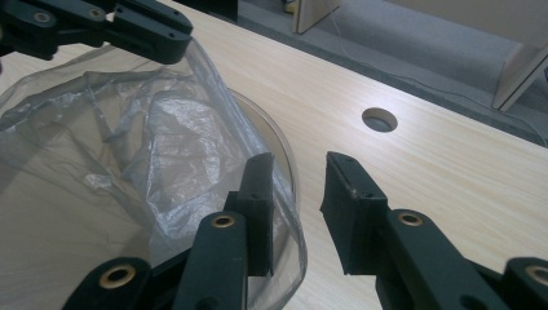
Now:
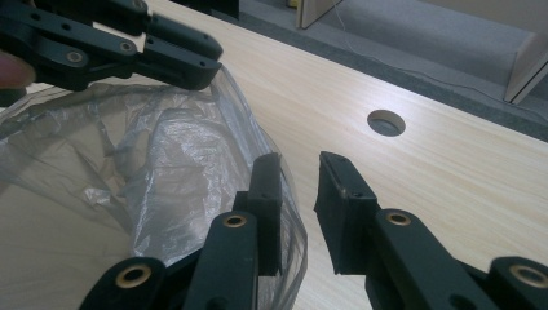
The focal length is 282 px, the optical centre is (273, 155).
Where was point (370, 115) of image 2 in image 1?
[364, 112]
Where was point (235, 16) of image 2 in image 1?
[234, 18]
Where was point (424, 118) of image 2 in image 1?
[416, 116]
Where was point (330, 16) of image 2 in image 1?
[326, 22]
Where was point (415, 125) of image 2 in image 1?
[407, 123]
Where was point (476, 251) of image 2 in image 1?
[464, 238]
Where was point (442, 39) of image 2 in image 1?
[434, 47]
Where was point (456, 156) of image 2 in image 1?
[445, 152]
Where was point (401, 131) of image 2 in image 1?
[393, 127]
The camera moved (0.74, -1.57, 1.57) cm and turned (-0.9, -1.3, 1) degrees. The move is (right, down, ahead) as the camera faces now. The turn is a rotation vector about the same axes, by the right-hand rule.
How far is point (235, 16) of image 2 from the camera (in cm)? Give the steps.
Same point in image 1: (234, 18)
Lens distortion: small
Corrected for the turn = (234, 18) rotated by (0.9, 1.3, -1) degrees = (238, 14)
Disparity in x = 238 − 235 = 3 px, too small to triangulate
Depth by eye ≈ 157.0 cm
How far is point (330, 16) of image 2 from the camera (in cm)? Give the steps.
Same point in image 1: (326, 22)
Lens distortion: small
Corrected for the turn = (326, 22) rotated by (0.9, 1.3, -1) degrees = (331, 15)
Disparity in x = 331 − 330 = 1 px, too small to triangulate
Depth by eye ≈ 192.5 cm
